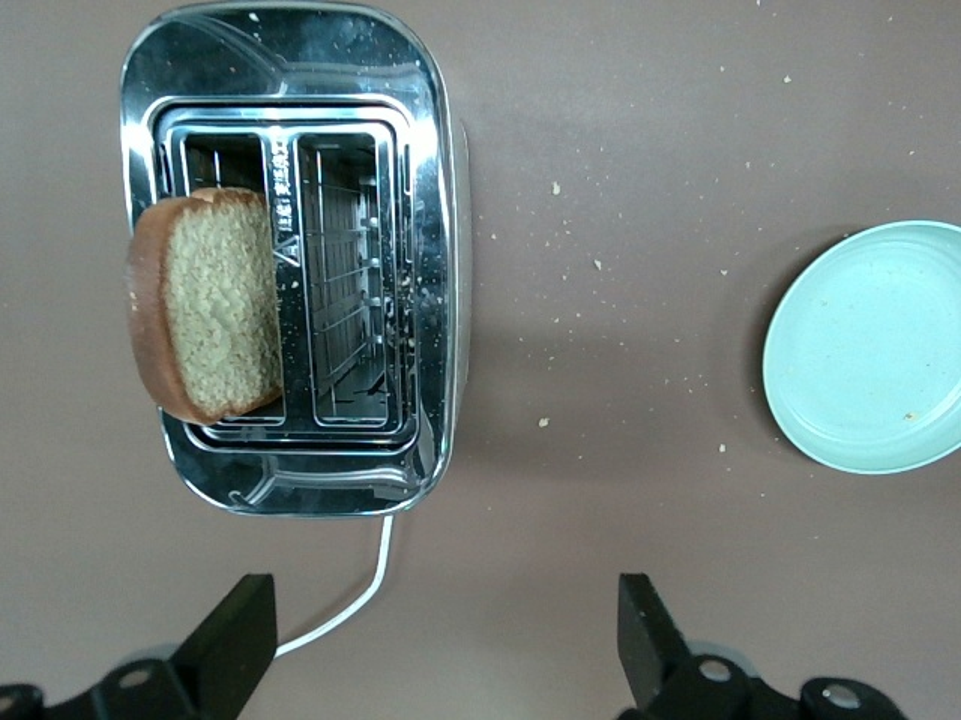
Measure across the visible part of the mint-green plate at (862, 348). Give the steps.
Real size ≈ 19.1 cm
Edge pixels: (861, 233), (861, 471)
Size in pixels = 471 - 233 = 238 px
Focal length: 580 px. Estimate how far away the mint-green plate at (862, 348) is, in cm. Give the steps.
Depth = focal length × real size / size in pixels = 580 × 19.1 / 238 = 46.5 cm
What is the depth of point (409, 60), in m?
0.248
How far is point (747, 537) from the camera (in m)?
0.504
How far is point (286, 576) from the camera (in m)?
0.519
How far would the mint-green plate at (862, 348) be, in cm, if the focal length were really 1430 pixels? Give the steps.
Depth = focal length × real size / size in pixels = 1430 × 19.1 / 238 = 114.8 cm
